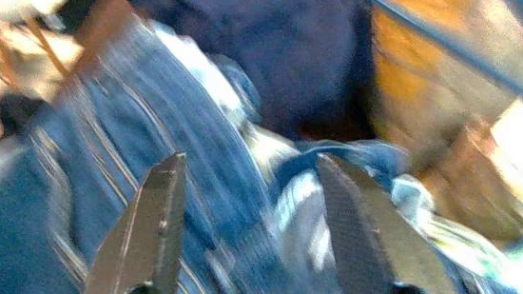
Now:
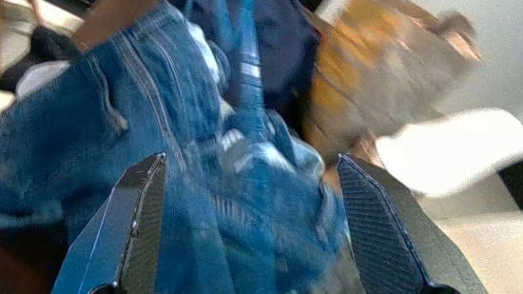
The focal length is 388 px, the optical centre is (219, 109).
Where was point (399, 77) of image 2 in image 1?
[507, 32]
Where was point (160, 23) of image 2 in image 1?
[125, 61]
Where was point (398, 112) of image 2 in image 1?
[515, 81]
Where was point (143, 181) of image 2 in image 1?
on the gripper
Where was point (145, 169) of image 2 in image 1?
on the gripper
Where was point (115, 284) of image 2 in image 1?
on the gripper
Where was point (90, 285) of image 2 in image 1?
on the gripper
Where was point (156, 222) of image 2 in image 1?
on the gripper
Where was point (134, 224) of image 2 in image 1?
on the gripper
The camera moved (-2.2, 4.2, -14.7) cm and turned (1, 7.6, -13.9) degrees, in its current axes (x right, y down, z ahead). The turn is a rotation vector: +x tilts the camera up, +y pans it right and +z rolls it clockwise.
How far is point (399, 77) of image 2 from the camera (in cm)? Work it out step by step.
Same point in image 1: (507, 32)
Lens distortion: small
With the camera's turn undone = (507, 32) rotated by (-1, -7.6, 13.9) degrees = (442, 104)
Disparity in x = 442 - 399 = 43 px
Pixels from centre = 442 - 219 = 223 px
Depth = (focal length · move right - pixels from centre · move ahead) / disparity = (388 · (-2.2) - 223 · (-14.7)) / 43 = (-853.6 - (-3278.1)) / 43 = 2424.5 / 43 = 56.4 cm
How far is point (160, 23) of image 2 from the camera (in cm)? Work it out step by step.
Same point in image 1: (125, 61)
Lens distortion: small
With the camera's turn undone = (125, 61) rotated by (-1, -7.6, 13.9) degrees = (84, 38)
Disparity in x = 84 - 160 = -76 px
Pixels from centre = 84 - 219 = -135 px
Depth = (focal length · move right - pixels from centre · move ahead) / disparity = (388 · (-2.2) - (-135) · (-14.7)) / (-76) = (-853.6 - 1984.5) / (-76) = -2838.1 / (-76) = 37.3 cm
